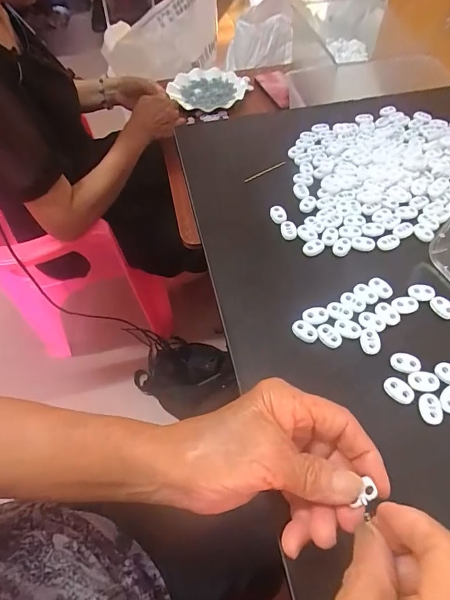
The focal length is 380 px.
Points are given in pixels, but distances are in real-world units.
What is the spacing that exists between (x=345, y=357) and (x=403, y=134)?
0.319 metres

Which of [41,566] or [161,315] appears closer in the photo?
[41,566]

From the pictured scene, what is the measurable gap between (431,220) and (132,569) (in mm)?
441

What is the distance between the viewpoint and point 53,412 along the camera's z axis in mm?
275

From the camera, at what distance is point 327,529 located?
20.5cm

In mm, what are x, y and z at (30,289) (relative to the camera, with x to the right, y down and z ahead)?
(-503, -27, 980)

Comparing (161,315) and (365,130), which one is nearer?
(365,130)

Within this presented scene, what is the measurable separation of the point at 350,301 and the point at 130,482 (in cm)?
22.7

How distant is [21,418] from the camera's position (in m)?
0.279

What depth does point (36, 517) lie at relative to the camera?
0.334 m

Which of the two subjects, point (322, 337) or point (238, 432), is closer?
point (238, 432)

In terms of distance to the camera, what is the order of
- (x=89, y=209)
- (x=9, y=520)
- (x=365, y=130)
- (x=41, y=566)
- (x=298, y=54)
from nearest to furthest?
(x=41, y=566) < (x=9, y=520) < (x=365, y=130) < (x=89, y=209) < (x=298, y=54)

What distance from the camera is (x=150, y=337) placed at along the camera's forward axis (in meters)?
1.108

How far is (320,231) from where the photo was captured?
38.1cm

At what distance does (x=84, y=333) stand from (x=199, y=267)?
0.430 meters

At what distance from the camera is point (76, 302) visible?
1009mm

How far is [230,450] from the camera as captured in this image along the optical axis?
0.200 meters

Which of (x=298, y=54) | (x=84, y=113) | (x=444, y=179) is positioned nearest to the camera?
(x=444, y=179)

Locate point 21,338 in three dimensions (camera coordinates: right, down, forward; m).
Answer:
(-1.118, 0.210, 2.076)

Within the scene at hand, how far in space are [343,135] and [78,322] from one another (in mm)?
880

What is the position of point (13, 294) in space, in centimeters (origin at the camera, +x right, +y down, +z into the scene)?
(-55.6, -1.4, 99.3)

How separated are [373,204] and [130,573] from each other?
1.393ft

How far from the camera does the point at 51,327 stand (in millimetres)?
1098
